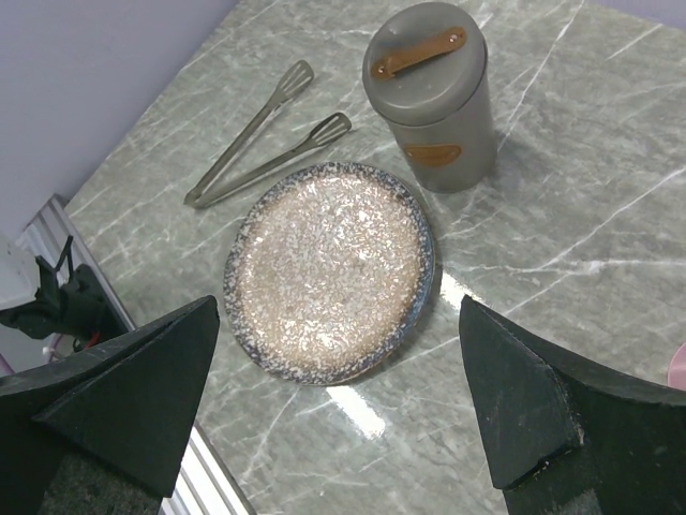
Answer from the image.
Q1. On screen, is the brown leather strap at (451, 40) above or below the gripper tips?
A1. In the photo, the brown leather strap at (451, 40) is above the gripper tips.

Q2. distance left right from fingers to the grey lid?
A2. Close to 66 millimetres right.

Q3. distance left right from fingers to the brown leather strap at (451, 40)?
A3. Close to 86 millimetres right.

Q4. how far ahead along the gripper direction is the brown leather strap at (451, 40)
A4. 275 millimetres more.

